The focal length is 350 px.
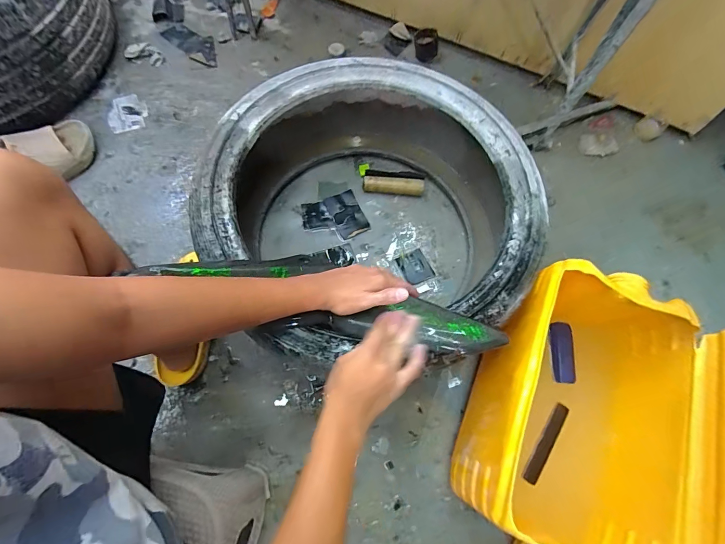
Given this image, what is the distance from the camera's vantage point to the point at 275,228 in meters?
0.785

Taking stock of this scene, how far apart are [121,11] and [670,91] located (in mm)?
1455

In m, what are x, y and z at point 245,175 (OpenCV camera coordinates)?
(-0.279, -0.232, 0.837)

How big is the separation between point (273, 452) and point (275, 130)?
654 millimetres

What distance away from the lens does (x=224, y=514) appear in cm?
46.3

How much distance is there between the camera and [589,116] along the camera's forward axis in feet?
3.117

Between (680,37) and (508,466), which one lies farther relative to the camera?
(680,37)

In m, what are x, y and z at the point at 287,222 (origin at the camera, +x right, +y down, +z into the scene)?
(-0.170, -0.111, 0.792)

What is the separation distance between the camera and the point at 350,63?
2.180ft

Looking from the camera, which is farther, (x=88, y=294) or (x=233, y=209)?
(x=233, y=209)

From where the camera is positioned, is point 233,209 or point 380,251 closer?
point 233,209

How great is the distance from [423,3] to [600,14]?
1.473ft

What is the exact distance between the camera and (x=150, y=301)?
30.4cm

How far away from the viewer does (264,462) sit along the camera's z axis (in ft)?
2.053

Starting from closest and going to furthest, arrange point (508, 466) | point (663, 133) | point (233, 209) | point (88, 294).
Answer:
point (88, 294), point (508, 466), point (233, 209), point (663, 133)

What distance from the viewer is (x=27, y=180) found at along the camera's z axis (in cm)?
29.9

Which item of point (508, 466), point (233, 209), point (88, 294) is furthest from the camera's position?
point (233, 209)

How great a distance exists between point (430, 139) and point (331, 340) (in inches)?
22.94

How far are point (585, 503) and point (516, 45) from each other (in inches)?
41.69

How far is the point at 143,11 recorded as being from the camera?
937 millimetres

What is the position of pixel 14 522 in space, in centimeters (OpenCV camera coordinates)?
(-20.8, 14.9, 20.9)

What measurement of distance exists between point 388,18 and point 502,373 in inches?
40.12

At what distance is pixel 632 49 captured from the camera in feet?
2.737
